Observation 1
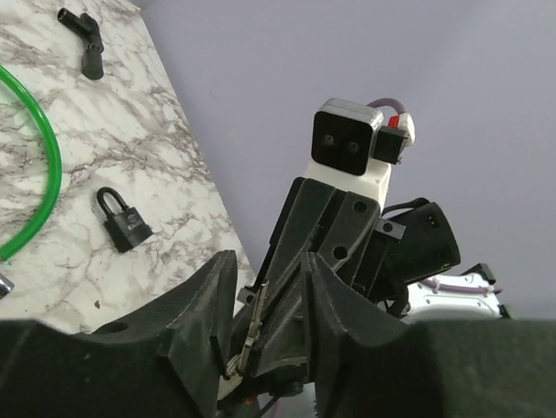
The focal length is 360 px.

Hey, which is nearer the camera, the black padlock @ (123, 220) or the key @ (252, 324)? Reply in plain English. The key is the nearer one.
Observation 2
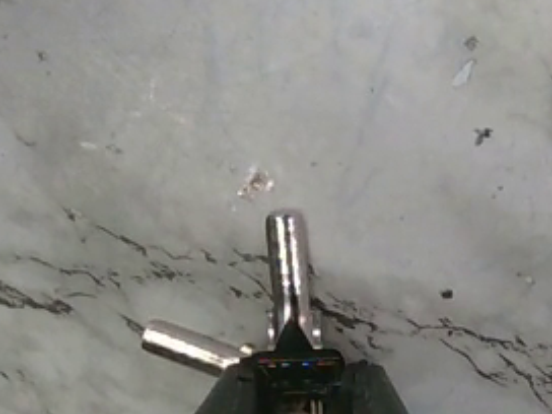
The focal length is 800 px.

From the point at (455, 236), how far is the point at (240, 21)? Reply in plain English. Looks like 5.2 cm.
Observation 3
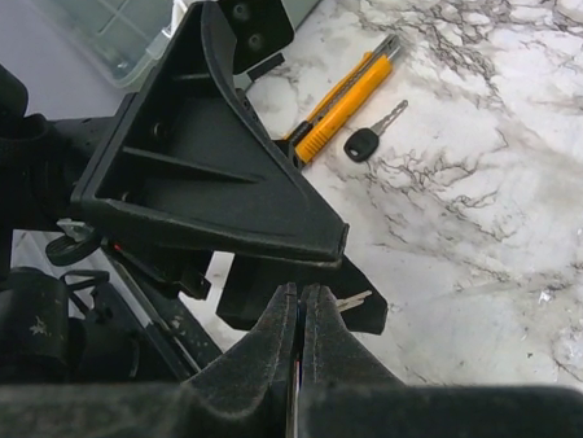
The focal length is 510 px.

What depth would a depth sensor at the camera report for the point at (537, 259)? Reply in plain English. The camera is 29.9 cm from the point at (537, 259).
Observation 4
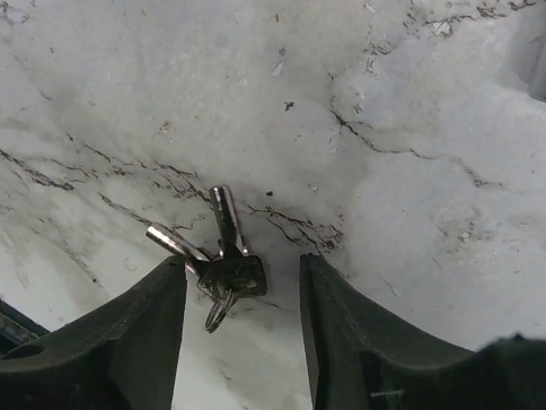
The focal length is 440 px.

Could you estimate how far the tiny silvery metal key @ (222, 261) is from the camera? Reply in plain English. The tiny silvery metal key @ (222, 261) sits about 15.5 cm away.
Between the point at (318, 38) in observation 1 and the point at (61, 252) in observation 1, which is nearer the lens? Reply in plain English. That's the point at (61, 252) in observation 1.
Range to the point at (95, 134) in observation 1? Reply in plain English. Close to 52.7 cm.
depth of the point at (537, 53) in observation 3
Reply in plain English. The depth is 35.4 cm.
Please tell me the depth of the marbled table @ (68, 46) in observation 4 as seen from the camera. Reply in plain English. It's about 13.7 cm away.
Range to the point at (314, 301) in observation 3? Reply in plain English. Approximately 13.0 cm.
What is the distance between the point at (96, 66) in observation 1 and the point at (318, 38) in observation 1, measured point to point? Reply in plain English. Estimated: 45.0 cm.
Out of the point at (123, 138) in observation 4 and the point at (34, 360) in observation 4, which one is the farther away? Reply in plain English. My answer is the point at (123, 138) in observation 4.
